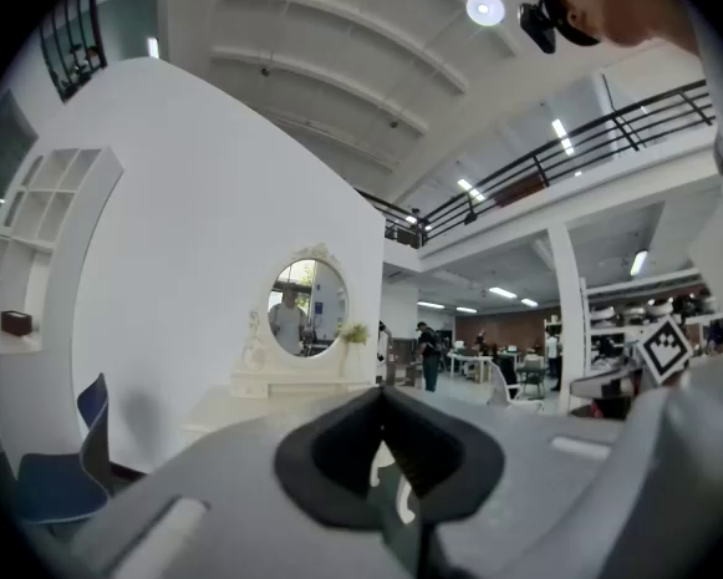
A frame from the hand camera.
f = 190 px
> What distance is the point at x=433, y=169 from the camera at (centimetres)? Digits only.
368.4
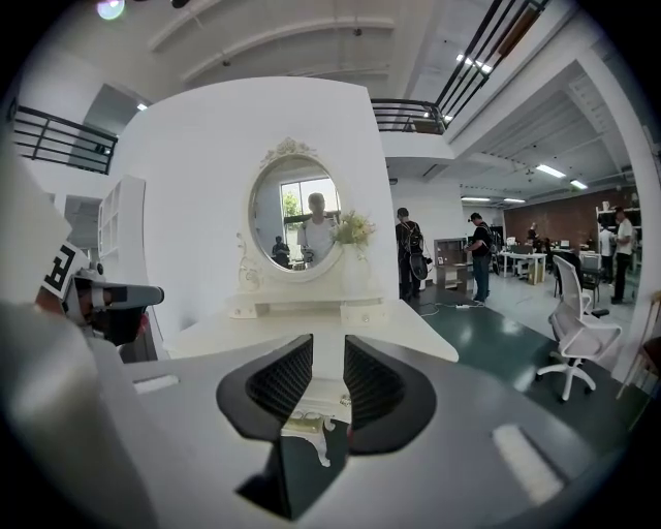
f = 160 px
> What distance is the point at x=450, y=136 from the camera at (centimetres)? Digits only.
198.7
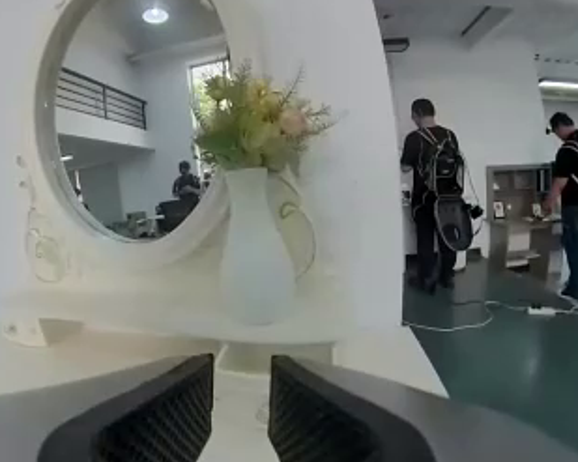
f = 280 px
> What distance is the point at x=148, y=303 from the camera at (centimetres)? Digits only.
52.6
